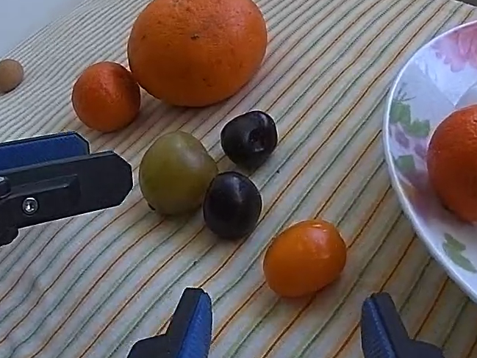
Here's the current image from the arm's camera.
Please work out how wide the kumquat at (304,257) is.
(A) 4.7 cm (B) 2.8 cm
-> B
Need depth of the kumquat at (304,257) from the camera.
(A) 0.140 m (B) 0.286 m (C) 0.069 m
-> A
